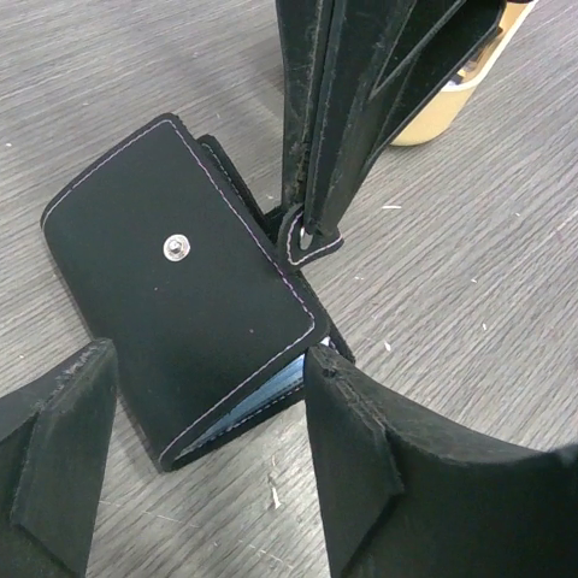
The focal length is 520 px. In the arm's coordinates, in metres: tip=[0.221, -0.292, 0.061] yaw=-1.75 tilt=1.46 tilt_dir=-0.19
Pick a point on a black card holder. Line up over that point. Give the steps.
Black card holder: at (189, 290)
Spot straight below the gripper: (201, 376)
Offset right in the image ≈ -0.006 m
Offset up in the image ≈ 0.026 m
Image right, in the arm's axes = (cos(yaw), sin(yaw)) = (cos(-1.75), sin(-1.75)) = (-0.178, -0.984)
Image up, in the arm's axes = (-sin(yaw), cos(yaw)) = (0.984, -0.178)
Move = offset right * image right + offset up * image up = -0.006 * (-0.178, -0.984) + 0.026 * (0.984, -0.178) = (0.027, 0.001) m
Target = tip + move = (0.221, -0.292) + (0.027, 0.001) = (0.248, -0.291) m
Length of the move = sqrt(0.027^2 + 0.001^2) = 0.027 m
Lined up to begin with (within 0.02 m)? 0.027 >= 0.02, so no
